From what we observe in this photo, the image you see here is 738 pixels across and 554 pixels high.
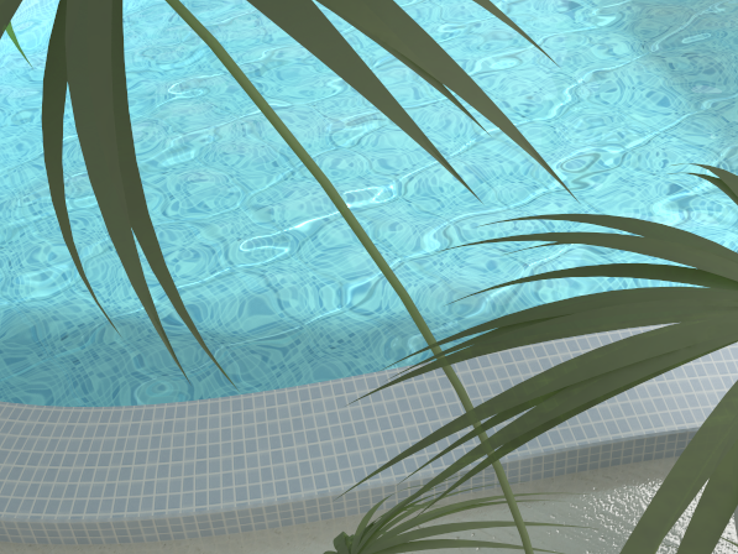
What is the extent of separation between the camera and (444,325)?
3218 mm

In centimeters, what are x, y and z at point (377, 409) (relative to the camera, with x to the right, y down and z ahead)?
(2, 30, 248)

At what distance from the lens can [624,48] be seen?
4479 millimetres

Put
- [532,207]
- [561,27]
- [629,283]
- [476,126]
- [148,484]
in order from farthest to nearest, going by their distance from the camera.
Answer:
1. [561,27]
2. [476,126]
3. [532,207]
4. [629,283]
5. [148,484]

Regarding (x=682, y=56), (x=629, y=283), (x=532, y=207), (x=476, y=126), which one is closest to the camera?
(x=629, y=283)

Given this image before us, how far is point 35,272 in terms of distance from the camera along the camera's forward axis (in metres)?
3.58

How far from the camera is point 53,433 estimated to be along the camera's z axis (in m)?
2.49

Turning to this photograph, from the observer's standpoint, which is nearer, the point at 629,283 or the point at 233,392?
the point at 233,392

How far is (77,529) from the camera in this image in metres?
2.29

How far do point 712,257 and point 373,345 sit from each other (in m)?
2.50

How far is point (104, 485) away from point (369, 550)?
3.79ft

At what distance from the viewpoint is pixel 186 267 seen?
11.6 feet

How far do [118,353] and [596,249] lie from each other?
1498 millimetres

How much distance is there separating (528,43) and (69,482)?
2.93 meters

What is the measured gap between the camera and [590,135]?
13.1 feet

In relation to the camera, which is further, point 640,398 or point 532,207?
point 532,207

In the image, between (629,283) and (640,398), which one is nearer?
(640,398)

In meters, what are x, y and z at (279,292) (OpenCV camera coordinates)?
(-0.28, 0.05, 3.40)

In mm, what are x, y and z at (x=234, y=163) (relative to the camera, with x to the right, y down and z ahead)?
(-495, -414, 4027)

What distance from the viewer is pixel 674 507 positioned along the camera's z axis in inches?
23.6

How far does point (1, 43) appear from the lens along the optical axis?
5.03 metres

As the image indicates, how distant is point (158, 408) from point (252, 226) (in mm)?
1262

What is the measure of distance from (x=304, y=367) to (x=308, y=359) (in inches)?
1.5
